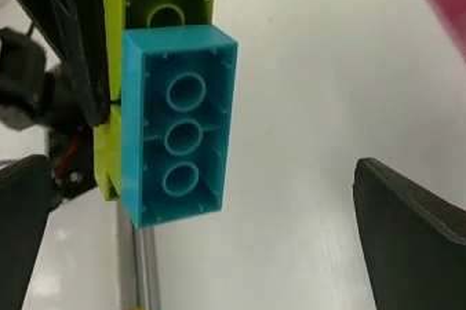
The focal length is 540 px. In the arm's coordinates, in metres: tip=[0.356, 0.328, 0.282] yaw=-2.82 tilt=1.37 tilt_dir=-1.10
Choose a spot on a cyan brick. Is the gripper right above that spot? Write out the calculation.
Cyan brick: pixel (177, 123)
Going straight down, the gripper lands at: (461, 276)
Error right in the image ≈ -0.014 m
Error up in the image ≈ 0.018 m
Image right, in the arm's axes = (cos(yaw), sin(yaw)) = (cos(-2.82), sin(-2.82)) = (-0.949, -0.316)
Image up, in the arm's axes = (-sin(yaw), cos(yaw)) = (0.316, -0.949)
Move = error right × image right + error up × image up = -0.014 × (-0.949, -0.316) + 0.018 × (0.316, -0.949) = (0.019, -0.013) m
Target = tip + move = (0.356, 0.328) + (0.019, -0.013) = (0.375, 0.315) m
Distance to move = √(0.019² + (-0.013)²) = 0.023 m
Lined up (within 0.02 m)? 0.023 ≥ 0.02, so no
